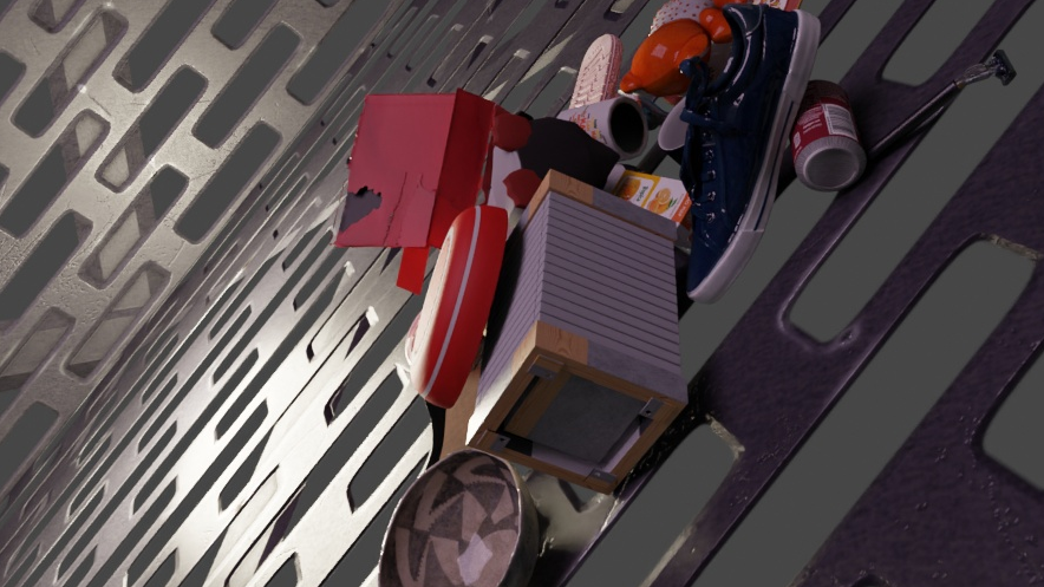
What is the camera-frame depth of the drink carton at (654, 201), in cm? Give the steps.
Edges: (614, 172), (689, 234)
True size across the line of sight ≈ 10.5 cm
Apparent size = √((689 − 614)² + (234 − 172)²) = 97 px
Focal length ≈ 1080 px
Distance = focal length × true size ÷ apparent size = 1080 × 10.5 ÷ 97 = 116.9 cm
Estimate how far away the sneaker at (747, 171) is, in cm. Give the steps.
Edges: (774, 7), (688, 300)
True size across the line of sight ≈ 28.9 cm
Apparent size = √((774 − 688)² + (300 − 7)²) = 305 px
Distance = focal length × true size ÷ apparent size = 1080 × 28.9 ÷ 305 = 102.3 cm
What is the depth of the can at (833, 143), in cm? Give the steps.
Edges: (809, 82), (844, 189)
True size across the line of sight ≈ 10.7 cm
Apparent size = √((844 − 809)² + (189 − 82)²) = 113 px
Distance = focal length × true size ÷ apparent size = 1080 × 10.7 ÷ 113 = 102.3 cm
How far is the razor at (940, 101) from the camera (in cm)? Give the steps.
Edges: (867, 155), (1010, 61)
True size across the line of sight ≈ 15.1 cm
Apparent size = √((1010 − 867)² + (155 − 61)²) = 171 px
Distance = focal length × true size ÷ apparent size = 1080 × 15.1 ÷ 171 = 95.4 cm
